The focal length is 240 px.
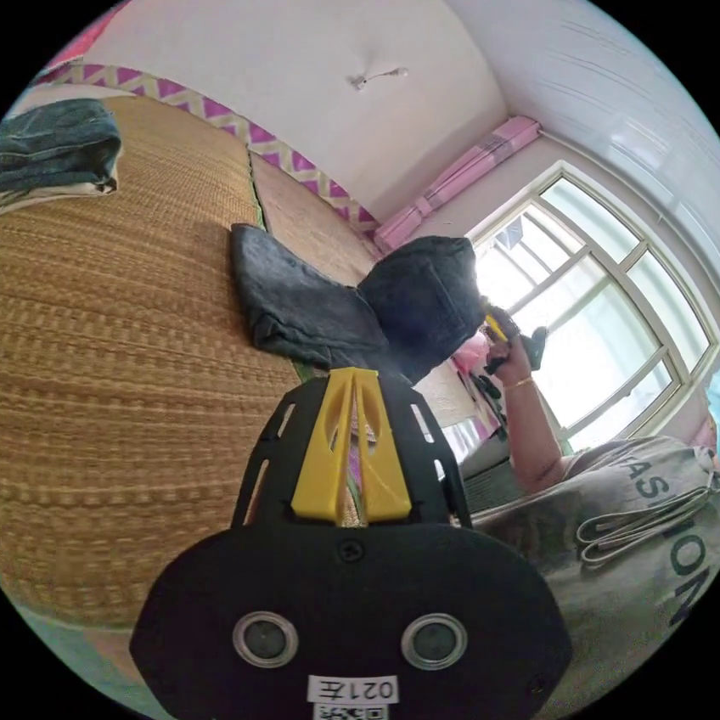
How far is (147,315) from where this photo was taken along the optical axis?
9.04 inches

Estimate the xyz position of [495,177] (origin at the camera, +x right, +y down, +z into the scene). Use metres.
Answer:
(1.829, -2.480, 2.380)

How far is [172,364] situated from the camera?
0.231 meters

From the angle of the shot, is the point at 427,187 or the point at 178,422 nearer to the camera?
the point at 178,422

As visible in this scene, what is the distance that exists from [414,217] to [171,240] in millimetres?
3259

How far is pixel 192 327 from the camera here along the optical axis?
0.281m

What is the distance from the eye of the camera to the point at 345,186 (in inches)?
100.21

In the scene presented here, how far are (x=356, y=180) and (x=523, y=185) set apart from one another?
2.180 metres

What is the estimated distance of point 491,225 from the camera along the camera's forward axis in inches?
102.24

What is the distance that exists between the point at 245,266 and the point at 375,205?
321.3 cm

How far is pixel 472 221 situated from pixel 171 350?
3.409 meters

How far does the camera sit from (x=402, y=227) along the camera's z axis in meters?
2.967

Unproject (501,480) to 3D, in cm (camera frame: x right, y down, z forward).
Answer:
(142.9, 119.4, 198.8)

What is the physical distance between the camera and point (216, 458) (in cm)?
21.4

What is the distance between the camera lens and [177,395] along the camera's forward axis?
0.217 metres

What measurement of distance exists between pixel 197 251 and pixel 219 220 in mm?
207

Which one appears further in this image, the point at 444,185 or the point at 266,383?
the point at 444,185

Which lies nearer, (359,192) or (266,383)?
(266,383)

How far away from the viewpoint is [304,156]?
203.8 centimetres

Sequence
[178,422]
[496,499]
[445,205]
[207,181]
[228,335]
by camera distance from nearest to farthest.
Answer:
1. [178,422]
2. [228,335]
3. [207,181]
4. [496,499]
5. [445,205]

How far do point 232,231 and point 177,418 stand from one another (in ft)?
1.604

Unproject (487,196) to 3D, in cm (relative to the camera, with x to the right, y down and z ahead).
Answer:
(168.2, -215.8, 247.5)

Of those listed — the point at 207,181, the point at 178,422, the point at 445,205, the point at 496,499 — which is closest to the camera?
the point at 178,422
